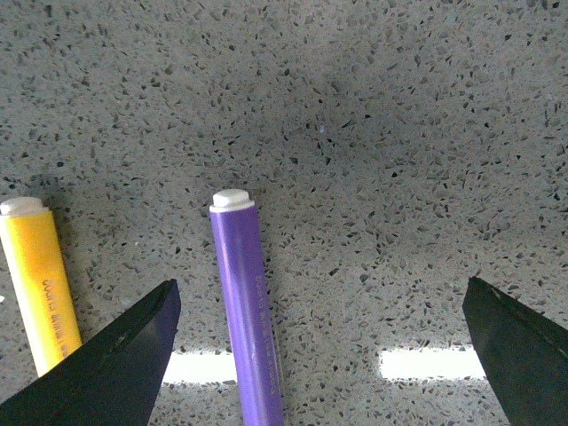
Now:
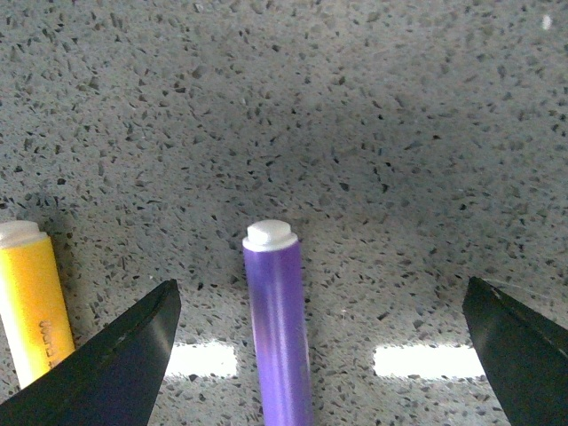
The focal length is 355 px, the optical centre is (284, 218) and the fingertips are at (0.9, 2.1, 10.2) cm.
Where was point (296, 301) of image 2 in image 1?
[255, 254]
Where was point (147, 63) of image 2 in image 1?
[128, 63]
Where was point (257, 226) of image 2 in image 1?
[220, 193]
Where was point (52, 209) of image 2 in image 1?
[53, 187]
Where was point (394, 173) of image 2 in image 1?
[335, 147]
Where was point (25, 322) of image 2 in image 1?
[30, 281]
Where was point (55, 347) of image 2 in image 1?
[57, 303]
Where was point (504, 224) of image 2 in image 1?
[429, 188]
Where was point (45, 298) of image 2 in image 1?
[47, 263]
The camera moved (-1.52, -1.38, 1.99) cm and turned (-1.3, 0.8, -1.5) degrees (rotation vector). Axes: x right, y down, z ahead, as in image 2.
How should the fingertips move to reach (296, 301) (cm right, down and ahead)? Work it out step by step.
Match in image 1: (255, 254)
Lens distortion: small
With the camera's turn undone = (255, 254) rotated by (1.3, -0.8, 1.5) degrees = (249, 245)
Parallax in y = 245 - 301 = -56 px
Pixels from centre = 245 - 218 = 27 px
Depth = (focal length * move down - pixels from centre * move ahead) / parallax = (355 * (-1.38) - 27 * 1.99) / (-56) = (-489.9 - 53.73) / (-56) = -543.63 / (-56) = 9.7 cm
Right of the camera = (x - centre x) * depth / focal length = (296 - 284) * 9.7 / 355 = 0.3 cm
Down from the camera = (y - centre y) * depth / focal length = (301 - 218) * 9.7 / 355 = 2.3 cm
From the fingertips = (right, down, depth) - fingertips = (0.3, 2.3, 9.7) - (0.9, 2.1, 10.2) = (-0.6, 0.2, -0.5) cm
If I closed now, would that point be between the fingertips? yes
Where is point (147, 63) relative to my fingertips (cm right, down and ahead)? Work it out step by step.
Match in image 1: (128, 63)
Lens distortion: small
With the camera's turn undone = (128, 63) rotated by (1.3, -0.8, 1.5) degrees = (125, 48)
Parallax in x = 125 - 147 = -22 px
Pixels from centre = 125 - 284 = -159 px
Depth = (focal length * move right - pixels from centre * move ahead) / parallax = (355 * (-1.52) - (-159) * 1.99) / (-22) = (-539.6 - (-316.41)) / (-22) = -223.19 / (-22) = 10.1 cm
Right of the camera = (x - centre x) * depth / focal length = (147 - 284) * 10.1 / 355 = -3.9 cm
Down from the camera = (y - centre y) * depth / focal length = (63 - 218) * 10.1 / 355 = -4.4 cm
From the fingertips = (right, down, depth) - fingertips = (-3.9, -4.4, 10.1) - (0.9, 2.1, 10.2) = (-4.8, -6.5, -0.1) cm
If I closed now, would that point be between the fingertips? no
